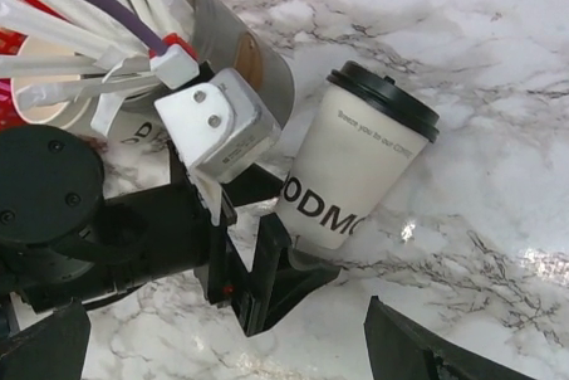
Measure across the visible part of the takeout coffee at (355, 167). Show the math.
Physical size ≈ 7.3 cm
Endpoints: (309, 127), (386, 194)
Size in the image = √((386 - 309)² + (194 - 127)²) = 102 px
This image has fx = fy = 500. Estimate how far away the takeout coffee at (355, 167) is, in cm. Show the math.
Distance from the camera = focal length × physical size / size in the image = 500 × 7.3 / 102 = 35.8 cm
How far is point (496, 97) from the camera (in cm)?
36.3
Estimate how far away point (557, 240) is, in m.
0.340
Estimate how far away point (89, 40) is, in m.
0.334
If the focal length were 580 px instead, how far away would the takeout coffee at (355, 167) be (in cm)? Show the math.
Distance from the camera = focal length × physical size / size in the image = 580 × 7.3 / 102 = 41.5 cm
